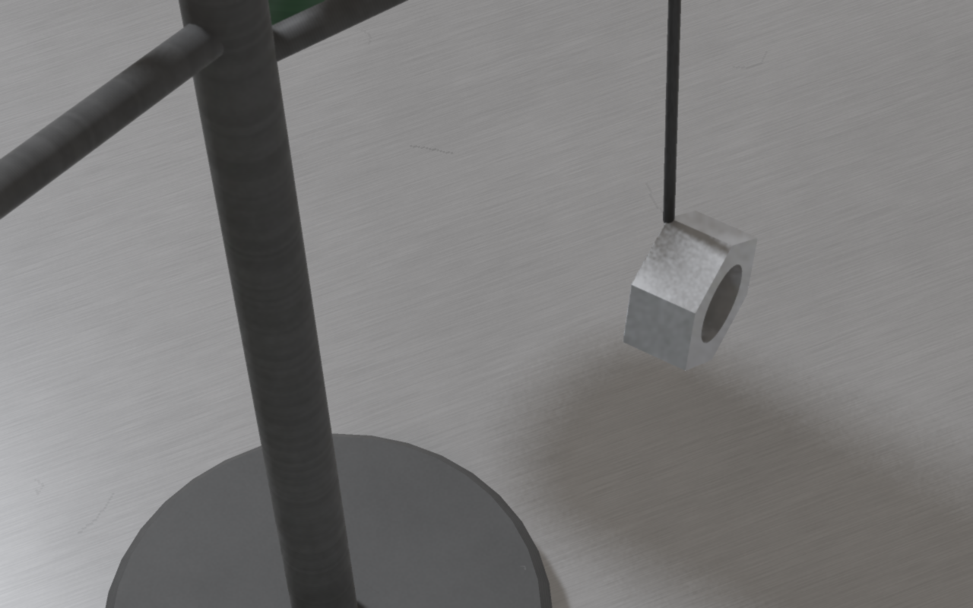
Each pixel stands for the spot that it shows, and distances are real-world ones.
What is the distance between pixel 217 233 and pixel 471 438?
0.105m

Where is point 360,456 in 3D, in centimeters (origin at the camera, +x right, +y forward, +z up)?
(-3.4, 73.7, -4.1)

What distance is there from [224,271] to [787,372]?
0.542 feet

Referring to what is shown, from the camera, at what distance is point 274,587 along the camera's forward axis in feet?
2.342

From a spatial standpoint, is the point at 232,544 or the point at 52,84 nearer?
the point at 232,544

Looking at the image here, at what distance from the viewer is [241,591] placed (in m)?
0.714

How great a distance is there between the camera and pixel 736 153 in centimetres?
81.3

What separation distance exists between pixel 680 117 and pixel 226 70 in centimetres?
31.7

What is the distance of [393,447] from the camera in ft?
2.424

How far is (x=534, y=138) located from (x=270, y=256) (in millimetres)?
257

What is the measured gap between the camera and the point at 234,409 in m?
0.765

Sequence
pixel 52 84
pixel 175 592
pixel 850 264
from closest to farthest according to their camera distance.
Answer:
pixel 175 592, pixel 850 264, pixel 52 84

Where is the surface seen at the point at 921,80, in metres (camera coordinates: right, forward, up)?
(0.132, 0.828, 0.068)

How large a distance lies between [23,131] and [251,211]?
0.286 metres

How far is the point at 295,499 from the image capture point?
648mm

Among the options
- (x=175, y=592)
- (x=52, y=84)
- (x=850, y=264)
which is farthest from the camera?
(x=52, y=84)

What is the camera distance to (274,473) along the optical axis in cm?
64.2

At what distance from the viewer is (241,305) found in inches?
23.25

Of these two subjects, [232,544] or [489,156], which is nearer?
[232,544]

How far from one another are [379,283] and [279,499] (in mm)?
149

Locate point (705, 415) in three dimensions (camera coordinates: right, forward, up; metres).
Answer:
(0.061, 0.758, -0.031)

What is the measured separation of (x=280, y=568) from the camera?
0.717 m
